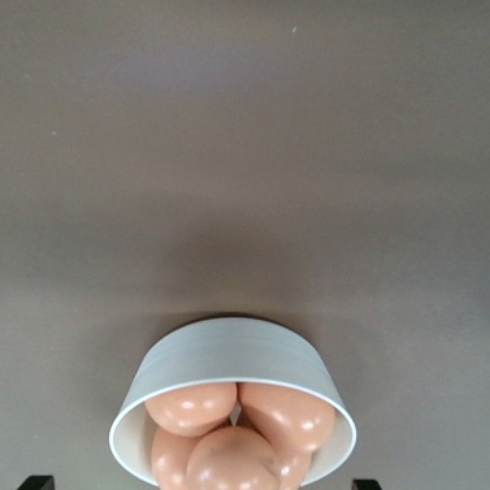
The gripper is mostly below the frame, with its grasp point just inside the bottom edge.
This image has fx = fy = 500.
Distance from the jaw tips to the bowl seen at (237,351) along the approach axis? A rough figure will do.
About 2 inches, forward only.
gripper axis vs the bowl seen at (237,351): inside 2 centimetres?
no
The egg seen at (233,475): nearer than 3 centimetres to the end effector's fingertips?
no
